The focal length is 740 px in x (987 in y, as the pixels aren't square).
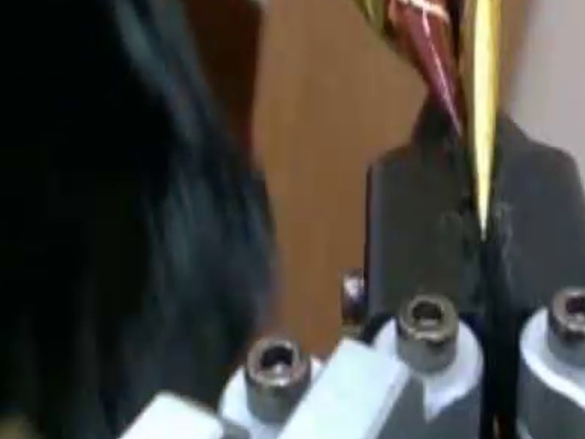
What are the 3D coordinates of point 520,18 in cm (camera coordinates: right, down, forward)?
(22.5, -14.8, 70.1)

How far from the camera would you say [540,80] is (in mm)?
699

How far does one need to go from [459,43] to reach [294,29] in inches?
15.78

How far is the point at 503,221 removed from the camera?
4.28 inches

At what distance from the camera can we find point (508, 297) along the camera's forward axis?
0.099m

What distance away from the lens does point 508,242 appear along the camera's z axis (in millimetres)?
105

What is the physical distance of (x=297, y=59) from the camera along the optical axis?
0.529 m

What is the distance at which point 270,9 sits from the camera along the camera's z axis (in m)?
0.494

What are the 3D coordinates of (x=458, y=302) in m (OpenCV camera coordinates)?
(0.023, 0.008, 0.099)

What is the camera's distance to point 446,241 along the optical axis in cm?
10.7

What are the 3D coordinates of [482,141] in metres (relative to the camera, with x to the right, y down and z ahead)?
(0.031, -0.009, 0.116)

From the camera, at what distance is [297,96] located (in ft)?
1.776

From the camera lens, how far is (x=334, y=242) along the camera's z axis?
0.621 metres
